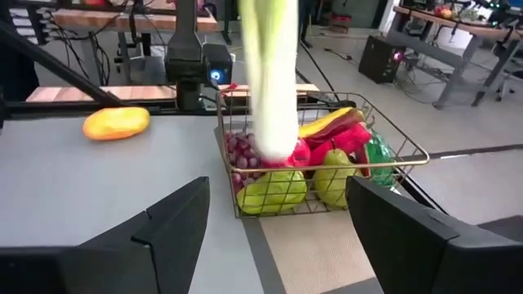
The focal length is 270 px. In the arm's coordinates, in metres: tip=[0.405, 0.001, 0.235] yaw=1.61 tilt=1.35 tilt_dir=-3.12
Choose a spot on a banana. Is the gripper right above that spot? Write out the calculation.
Banana: at (330, 118)
Where the gripper would land: below the picture
Offset right in the picture ≈ 0.132 m
Offset up in the picture ≈ 0.355 m
Picture right, in the arm's axes = (cos(yaw), sin(yaw)) = (cos(1.61), sin(1.61)) = (-0.039, 0.999)
Picture up, in the arm's axes = (-sin(yaw), cos(yaw)) = (-0.999, -0.039)
Move = offset right × picture right + offset up × picture up = 0.132 × (-0.039, 0.999) + 0.355 × (-0.999, -0.039) = (-0.360, 0.118) m
Target = tip + move = (0.405, 0.001) + (-0.360, 0.118) = (0.045, 0.119) m
Distance to move = √((-0.360)² + 0.118²) = 0.379 m
Lined up (within 0.02 m)? 0.379 ≥ 0.02, so no
